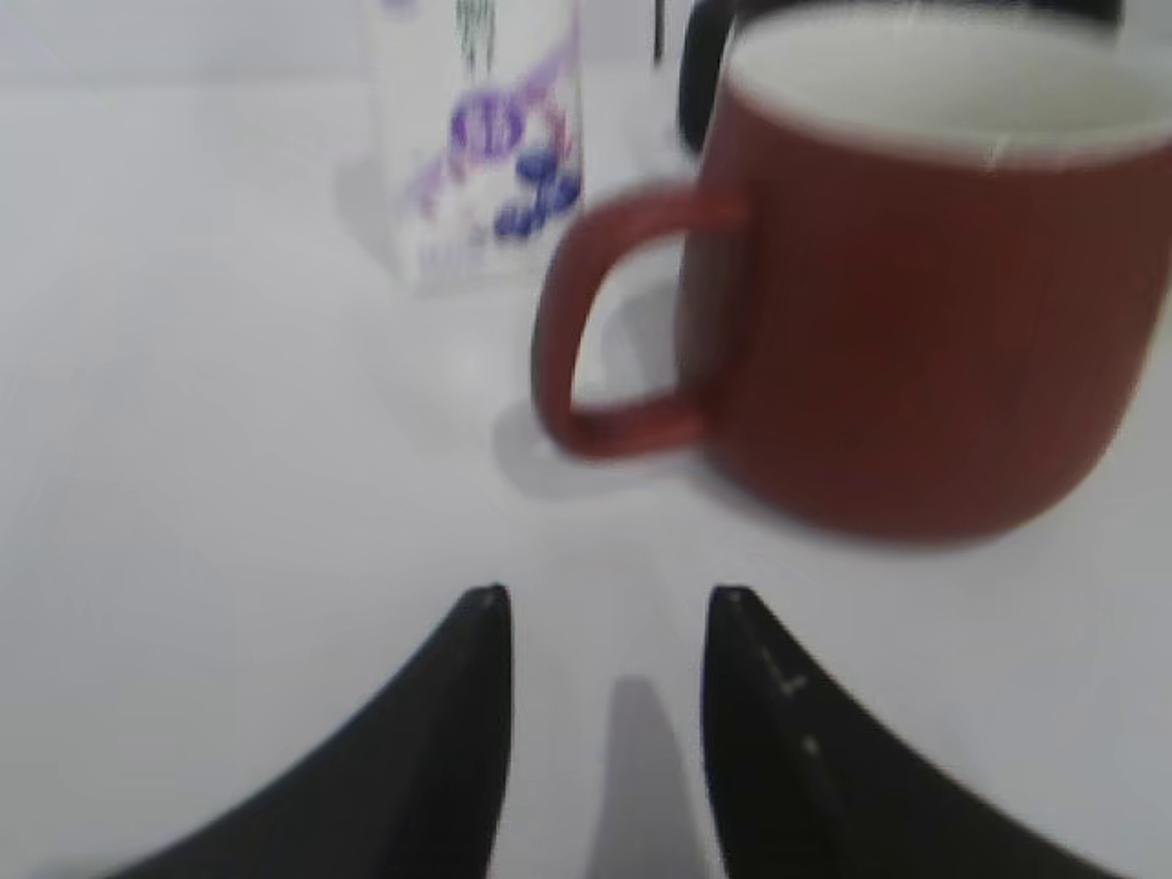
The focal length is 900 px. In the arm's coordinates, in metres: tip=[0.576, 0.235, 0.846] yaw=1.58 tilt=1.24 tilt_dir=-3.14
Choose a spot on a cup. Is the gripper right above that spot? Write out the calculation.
Cup: at (925, 218)
Going straight down, the gripper lands at: (598, 769)
Gap right in the image ≈ 0.047 m
Gap up in the image ≈ 0.049 m
Image right, in the arm's axes = (cos(yaw), sin(yaw)) = (cos(1.58), sin(1.58)) = (-0.009, 1.000)
Image up, in the arm's axes = (-sin(yaw), cos(yaw)) = (-1.000, -0.009)
Move = gap right × image right + gap up × image up = 0.047 × (-0.009, 1.000) + 0.049 × (-1.000, -0.009) = (-0.049, 0.047) m
New position = tip + move = (0.576, 0.235) + (-0.049, 0.047) = (0.527, 0.282) m
Length of the move = √((-0.049)² + 0.047²) = 0.068 m
Lined up (within 0.02 m)? 0.068 ≥ 0.02, so no
